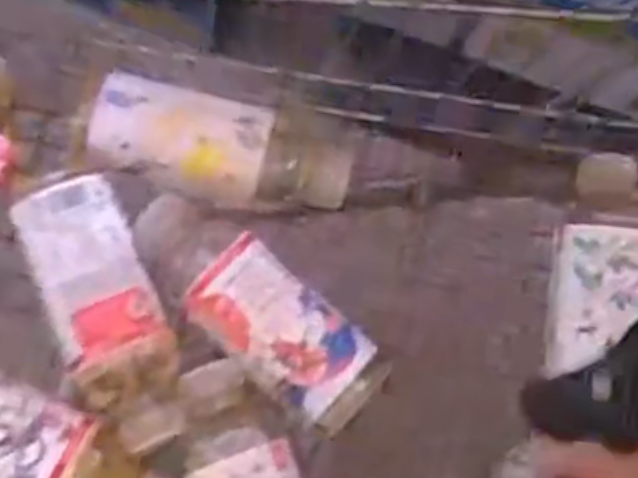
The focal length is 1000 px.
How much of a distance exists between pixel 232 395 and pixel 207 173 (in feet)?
0.47

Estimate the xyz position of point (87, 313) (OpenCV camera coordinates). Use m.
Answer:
(-0.136, 0.043, 0.591)

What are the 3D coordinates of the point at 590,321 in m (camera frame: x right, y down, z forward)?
(0.172, 0.052, 0.643)

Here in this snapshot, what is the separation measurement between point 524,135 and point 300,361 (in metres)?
0.23

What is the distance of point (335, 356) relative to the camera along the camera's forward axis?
24.12 inches

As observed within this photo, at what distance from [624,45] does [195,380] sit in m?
0.34

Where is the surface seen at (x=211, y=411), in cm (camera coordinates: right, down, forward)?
(-6.5, 10.3, 61.1)

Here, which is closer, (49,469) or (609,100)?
(49,469)

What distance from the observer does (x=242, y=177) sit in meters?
0.65

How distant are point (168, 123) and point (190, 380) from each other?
163mm

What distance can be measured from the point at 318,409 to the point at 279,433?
0.04m

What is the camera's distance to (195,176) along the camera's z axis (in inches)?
25.54

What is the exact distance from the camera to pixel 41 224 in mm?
601

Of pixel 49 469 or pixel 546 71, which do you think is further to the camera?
pixel 546 71

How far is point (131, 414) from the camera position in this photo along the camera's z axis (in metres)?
0.60

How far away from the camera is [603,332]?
63.7 centimetres

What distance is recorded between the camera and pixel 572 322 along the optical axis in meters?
0.65

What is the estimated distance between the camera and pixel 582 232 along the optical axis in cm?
65.5

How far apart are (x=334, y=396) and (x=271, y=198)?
0.14m

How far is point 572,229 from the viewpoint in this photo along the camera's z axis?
0.66 metres
